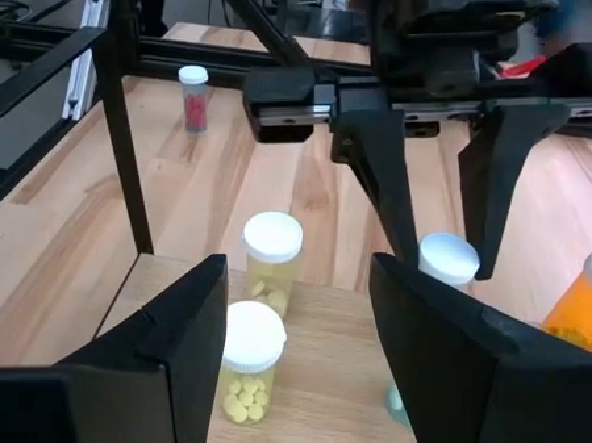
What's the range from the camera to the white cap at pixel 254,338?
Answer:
6.0in
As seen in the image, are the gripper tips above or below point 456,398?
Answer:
above
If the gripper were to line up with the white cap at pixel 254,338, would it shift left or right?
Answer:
left
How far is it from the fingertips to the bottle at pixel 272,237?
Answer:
3.2in
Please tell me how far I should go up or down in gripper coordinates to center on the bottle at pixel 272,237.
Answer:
1.0in down
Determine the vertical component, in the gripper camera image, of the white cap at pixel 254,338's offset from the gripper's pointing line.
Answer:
1.7in down
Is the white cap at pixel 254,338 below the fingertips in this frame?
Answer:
yes
